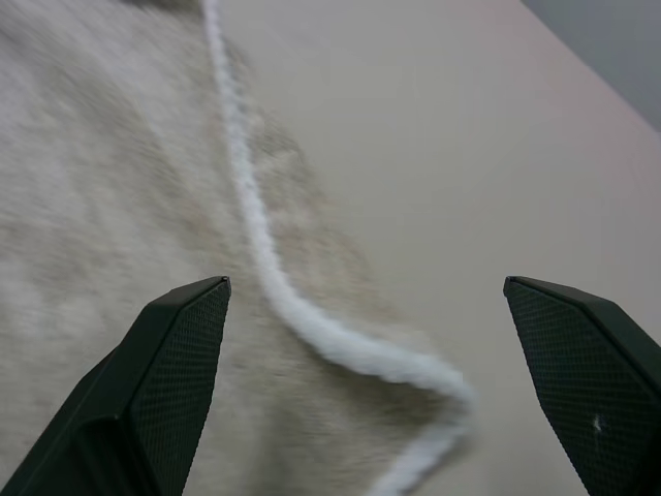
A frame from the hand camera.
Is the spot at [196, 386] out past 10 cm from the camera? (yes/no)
No

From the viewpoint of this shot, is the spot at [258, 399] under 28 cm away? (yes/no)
Yes

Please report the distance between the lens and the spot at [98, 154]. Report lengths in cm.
18 cm

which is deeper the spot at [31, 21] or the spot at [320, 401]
The spot at [31, 21]

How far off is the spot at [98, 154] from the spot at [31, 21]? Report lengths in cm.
9 cm

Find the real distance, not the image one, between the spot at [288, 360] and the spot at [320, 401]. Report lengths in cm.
2 cm

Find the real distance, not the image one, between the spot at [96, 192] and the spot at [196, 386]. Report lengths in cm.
12 cm

